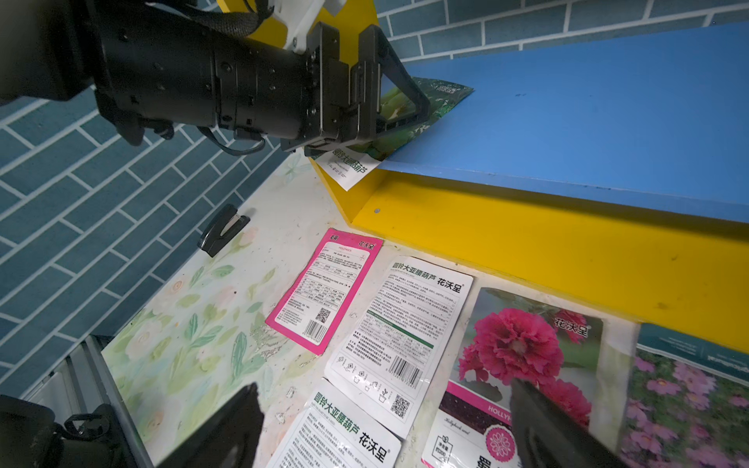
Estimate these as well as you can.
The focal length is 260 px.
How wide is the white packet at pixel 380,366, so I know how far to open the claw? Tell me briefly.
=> Around 0.103 meters, I'd say.
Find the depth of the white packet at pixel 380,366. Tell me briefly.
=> 0.290 meters from the camera.
